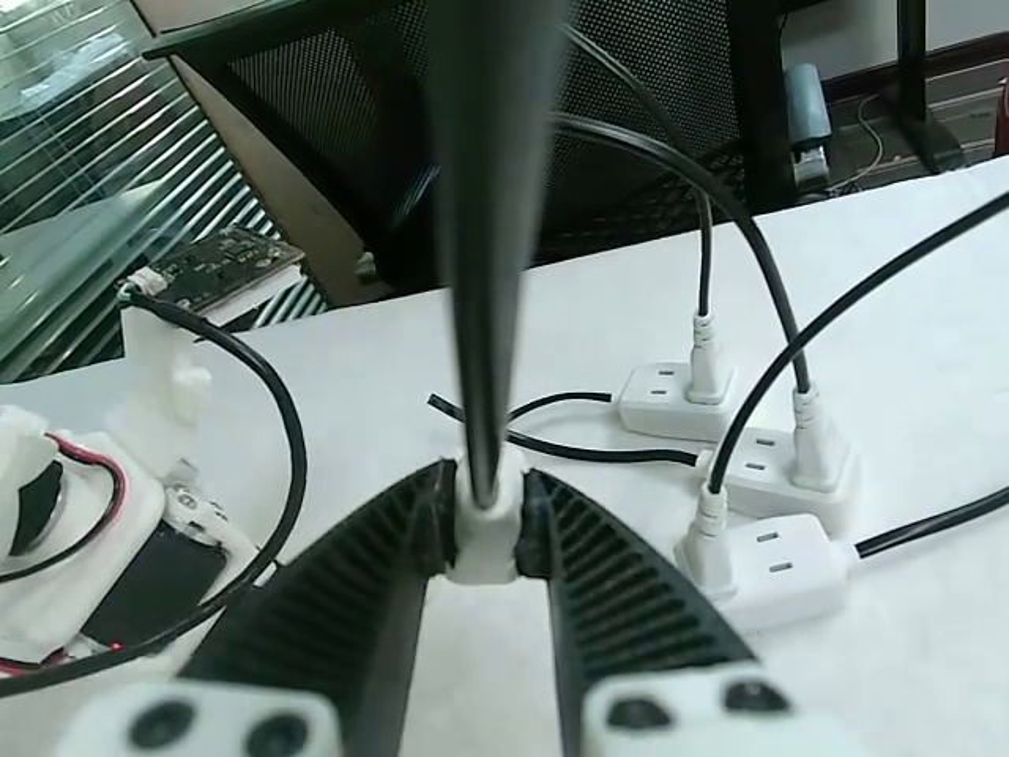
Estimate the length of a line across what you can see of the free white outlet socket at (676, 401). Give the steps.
True size ≈ 3.4 cm
Opposite edges: (673, 436), (681, 363)
Size in the image = √((681 - 673)² + (436 - 363)²) = 73 px
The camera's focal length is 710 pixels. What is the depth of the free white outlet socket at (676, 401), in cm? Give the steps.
Distance = focal length × true size / size in the image = 710 × 3.4 / 73 = 33.1 cm
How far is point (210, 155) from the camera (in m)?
1.159
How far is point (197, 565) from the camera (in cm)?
19.2
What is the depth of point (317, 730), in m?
0.071
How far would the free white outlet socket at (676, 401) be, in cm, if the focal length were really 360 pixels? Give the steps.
Distance = focal length × true size / size in the image = 360 × 3.4 / 73 = 16.8 cm
